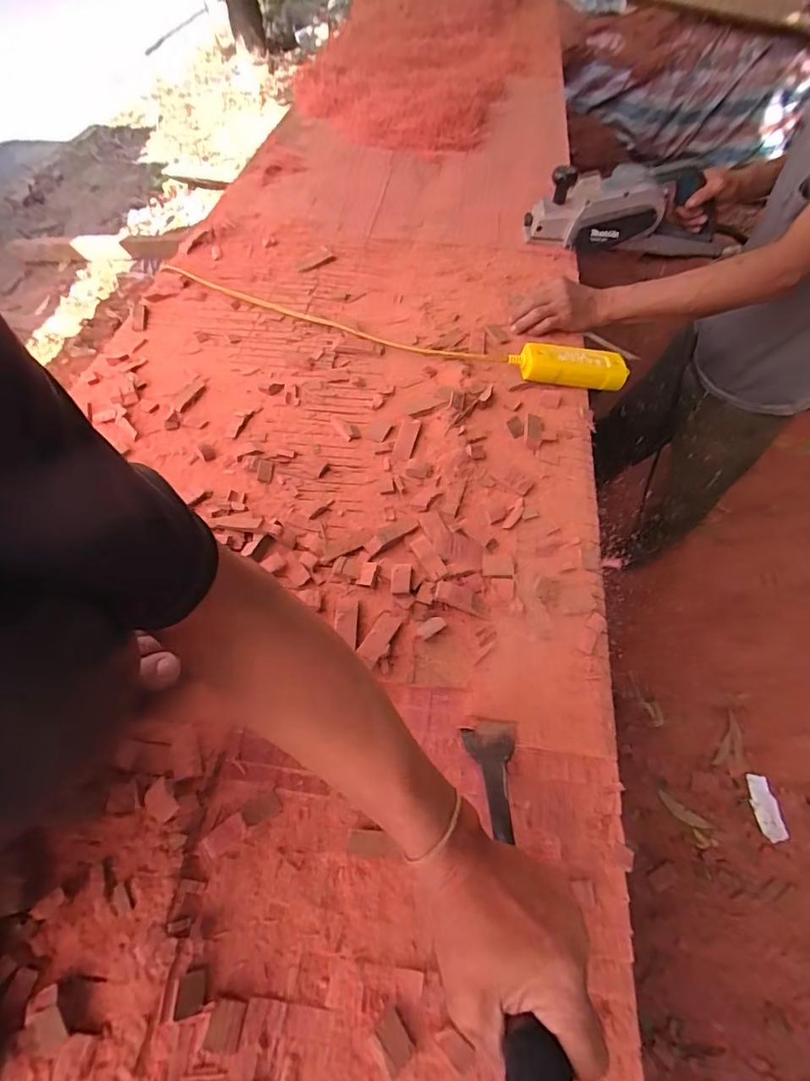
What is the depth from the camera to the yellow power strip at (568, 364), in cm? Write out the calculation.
Opposite edges: (508, 358), (629, 373)
Physical size parallel to the image plane ≈ 18.9 cm
Apparent size = √((629 − 508)² + (373 − 358)²) = 122 px
Focal length ≈ 480 px
Depth = focal length × physical size / apparent size = 480 × 18.9 / 122 = 74.4 cm
